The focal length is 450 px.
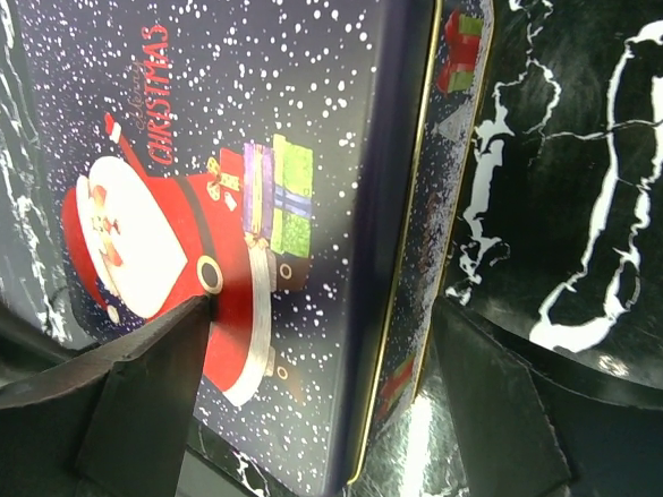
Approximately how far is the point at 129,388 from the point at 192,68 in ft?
0.284

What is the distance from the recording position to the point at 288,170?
0.374 ft

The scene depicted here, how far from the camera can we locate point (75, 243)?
0.656 ft

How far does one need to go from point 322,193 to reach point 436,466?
0.148 m

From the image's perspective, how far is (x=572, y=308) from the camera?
14.2cm

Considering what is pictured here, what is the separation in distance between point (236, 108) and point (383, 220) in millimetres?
50

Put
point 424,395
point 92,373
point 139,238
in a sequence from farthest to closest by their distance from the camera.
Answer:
point 424,395 > point 139,238 > point 92,373

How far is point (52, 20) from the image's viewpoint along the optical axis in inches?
6.18

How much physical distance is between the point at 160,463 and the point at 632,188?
14.4 centimetres

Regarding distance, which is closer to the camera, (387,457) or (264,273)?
(264,273)

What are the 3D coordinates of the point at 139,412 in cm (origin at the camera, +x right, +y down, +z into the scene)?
(-4.1, 3.5, 9.3)

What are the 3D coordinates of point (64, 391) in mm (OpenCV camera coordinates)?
(-44, 24, 72)

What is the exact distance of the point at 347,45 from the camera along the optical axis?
0.313 feet

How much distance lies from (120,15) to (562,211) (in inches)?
5.86

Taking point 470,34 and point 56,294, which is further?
point 56,294

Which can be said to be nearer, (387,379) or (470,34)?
(470,34)

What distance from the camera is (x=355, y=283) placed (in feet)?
0.367

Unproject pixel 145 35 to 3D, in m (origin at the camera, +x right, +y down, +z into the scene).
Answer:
(-0.056, -0.064, 0.132)

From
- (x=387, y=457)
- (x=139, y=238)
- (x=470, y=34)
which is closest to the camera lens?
(x=470, y=34)

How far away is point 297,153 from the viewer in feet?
0.363

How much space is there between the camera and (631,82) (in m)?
0.117

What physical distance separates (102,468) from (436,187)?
99mm

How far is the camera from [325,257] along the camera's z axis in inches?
4.51
